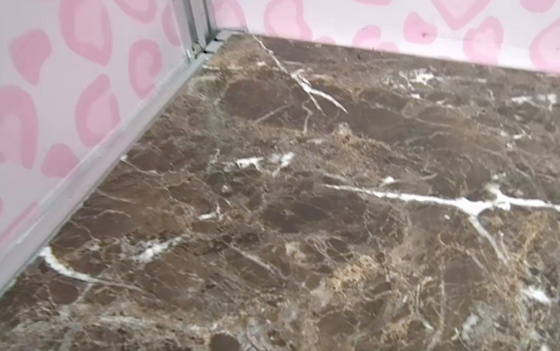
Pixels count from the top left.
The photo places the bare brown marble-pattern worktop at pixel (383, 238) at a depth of 22.4 cm.
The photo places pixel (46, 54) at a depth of 33.0 cm.
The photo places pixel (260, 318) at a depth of 19.4 cm.
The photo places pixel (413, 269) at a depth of 20.6 cm.
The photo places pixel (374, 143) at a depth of 29.2 cm.
